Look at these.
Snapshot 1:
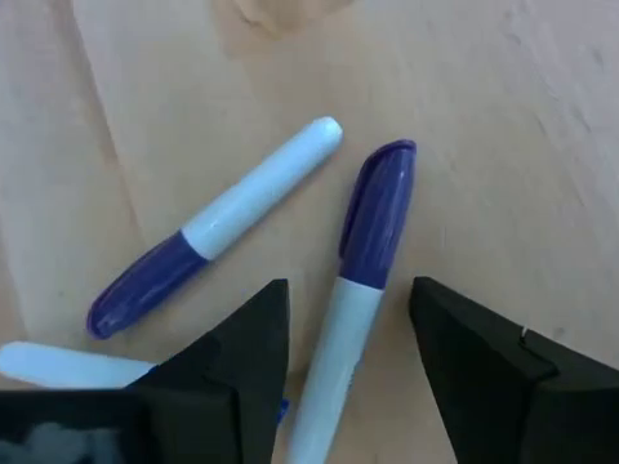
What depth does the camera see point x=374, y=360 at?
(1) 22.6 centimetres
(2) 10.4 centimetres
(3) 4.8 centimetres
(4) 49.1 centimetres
(2) 10.4 centimetres
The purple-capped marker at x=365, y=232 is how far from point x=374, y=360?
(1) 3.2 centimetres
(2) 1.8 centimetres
(1) 3.2 centimetres
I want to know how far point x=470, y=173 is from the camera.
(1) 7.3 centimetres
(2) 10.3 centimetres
(2) 10.3 centimetres
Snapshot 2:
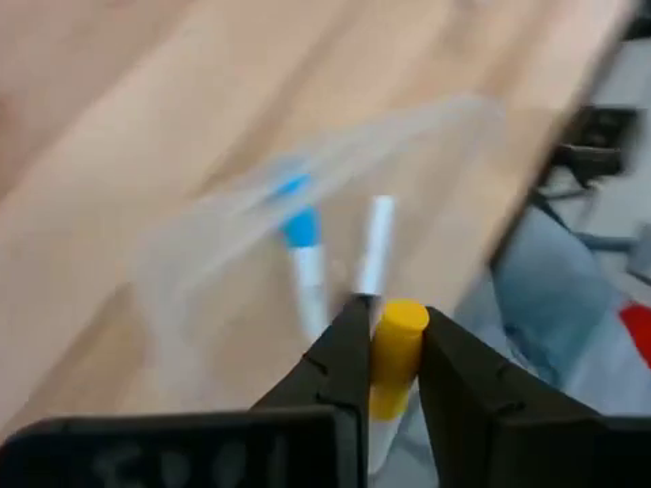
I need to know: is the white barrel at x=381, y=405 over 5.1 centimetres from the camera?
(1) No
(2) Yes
(2) Yes
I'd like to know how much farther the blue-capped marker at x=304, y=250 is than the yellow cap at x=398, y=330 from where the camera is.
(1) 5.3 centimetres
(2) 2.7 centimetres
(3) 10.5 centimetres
(3) 10.5 centimetres
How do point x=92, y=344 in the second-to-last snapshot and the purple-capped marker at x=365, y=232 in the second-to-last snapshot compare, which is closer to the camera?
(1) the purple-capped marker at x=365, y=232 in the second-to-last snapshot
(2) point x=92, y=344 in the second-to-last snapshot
(1) the purple-capped marker at x=365, y=232 in the second-to-last snapshot
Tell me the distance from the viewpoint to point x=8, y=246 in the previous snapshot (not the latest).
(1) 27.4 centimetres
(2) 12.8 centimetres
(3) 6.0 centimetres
(2) 12.8 centimetres
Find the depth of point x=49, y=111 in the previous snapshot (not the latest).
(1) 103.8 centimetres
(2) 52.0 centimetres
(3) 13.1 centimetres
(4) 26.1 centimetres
(3) 13.1 centimetres
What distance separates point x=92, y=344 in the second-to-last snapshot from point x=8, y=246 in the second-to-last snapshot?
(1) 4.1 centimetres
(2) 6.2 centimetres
(1) 4.1 centimetres
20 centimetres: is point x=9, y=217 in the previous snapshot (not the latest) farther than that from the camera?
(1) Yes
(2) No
(2) No
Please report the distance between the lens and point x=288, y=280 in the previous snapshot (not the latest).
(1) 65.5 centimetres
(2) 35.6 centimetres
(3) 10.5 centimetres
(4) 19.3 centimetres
(3) 10.5 centimetres
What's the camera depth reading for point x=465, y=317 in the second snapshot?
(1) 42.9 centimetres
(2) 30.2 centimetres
(2) 30.2 centimetres
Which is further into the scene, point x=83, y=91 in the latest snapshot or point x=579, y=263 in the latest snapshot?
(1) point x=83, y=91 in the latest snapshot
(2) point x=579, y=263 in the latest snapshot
(2) point x=579, y=263 in the latest snapshot
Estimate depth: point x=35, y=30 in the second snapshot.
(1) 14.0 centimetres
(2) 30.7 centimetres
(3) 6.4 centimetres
(1) 14.0 centimetres
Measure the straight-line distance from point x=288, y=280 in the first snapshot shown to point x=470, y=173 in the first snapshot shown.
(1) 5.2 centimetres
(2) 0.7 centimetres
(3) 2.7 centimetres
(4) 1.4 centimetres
(1) 5.2 centimetres
